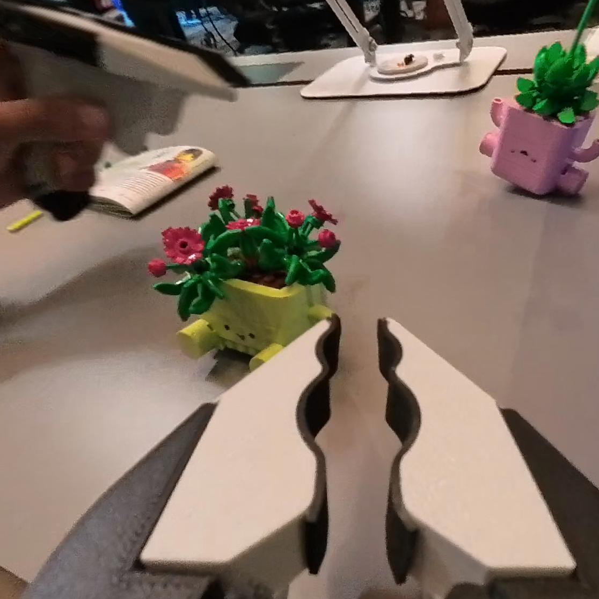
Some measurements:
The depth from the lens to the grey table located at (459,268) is 244 mm.
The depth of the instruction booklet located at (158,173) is 430 mm.
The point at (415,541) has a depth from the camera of 64 mm.
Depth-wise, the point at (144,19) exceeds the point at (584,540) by 2377 mm.
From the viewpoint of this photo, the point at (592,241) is 234 mm away.
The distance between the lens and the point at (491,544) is 58 mm.
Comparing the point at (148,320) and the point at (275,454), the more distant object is the point at (148,320).
